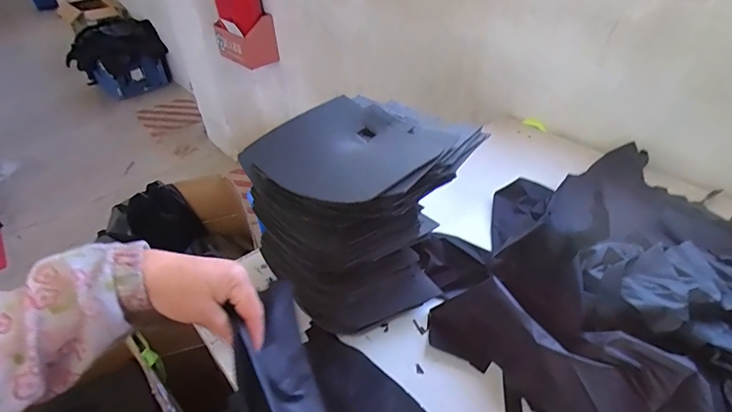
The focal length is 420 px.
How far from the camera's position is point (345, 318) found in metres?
0.604

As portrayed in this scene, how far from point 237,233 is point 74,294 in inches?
44.51

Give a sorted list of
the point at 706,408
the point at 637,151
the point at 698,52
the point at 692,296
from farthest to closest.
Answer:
the point at 637,151, the point at 698,52, the point at 692,296, the point at 706,408

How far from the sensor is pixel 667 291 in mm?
489

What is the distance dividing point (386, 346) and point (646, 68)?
28.81 inches

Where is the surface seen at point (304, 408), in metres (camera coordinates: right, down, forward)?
(-0.061, 0.201, 0.420)

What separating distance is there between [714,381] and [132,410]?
1163mm

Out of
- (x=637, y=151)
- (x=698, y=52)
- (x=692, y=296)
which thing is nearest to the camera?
(x=692, y=296)

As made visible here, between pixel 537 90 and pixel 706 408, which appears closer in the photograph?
pixel 706 408

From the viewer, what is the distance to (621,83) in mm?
865

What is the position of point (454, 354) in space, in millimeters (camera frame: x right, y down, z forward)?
(119, 202, 574)

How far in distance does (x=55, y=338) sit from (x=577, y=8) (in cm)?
101.0

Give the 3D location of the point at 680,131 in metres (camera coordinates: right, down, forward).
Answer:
(0.601, -0.142, 0.809)

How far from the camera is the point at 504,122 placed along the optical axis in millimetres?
1055

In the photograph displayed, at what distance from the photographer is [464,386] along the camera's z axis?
541 mm

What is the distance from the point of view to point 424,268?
0.666m

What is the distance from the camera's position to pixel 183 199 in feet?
4.493

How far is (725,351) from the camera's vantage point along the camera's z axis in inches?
18.52

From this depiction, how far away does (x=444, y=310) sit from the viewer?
1.992 feet

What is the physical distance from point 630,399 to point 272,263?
0.524 meters

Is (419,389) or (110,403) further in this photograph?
(110,403)

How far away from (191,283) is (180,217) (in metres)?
1.164

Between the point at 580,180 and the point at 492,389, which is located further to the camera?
the point at 580,180
